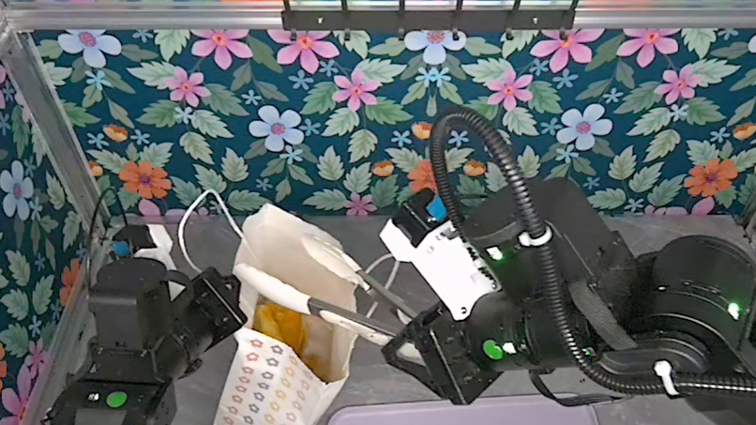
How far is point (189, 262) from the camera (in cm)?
73.4
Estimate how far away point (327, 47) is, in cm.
100.7
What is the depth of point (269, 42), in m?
1.00
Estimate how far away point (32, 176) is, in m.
1.08
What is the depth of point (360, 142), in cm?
114.3
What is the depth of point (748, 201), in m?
1.24
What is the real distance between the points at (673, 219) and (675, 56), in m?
0.33
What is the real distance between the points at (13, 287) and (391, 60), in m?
0.66
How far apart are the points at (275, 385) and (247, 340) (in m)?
0.08
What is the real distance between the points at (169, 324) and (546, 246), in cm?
37.3
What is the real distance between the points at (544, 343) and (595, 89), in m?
0.75
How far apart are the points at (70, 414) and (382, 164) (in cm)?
75.1
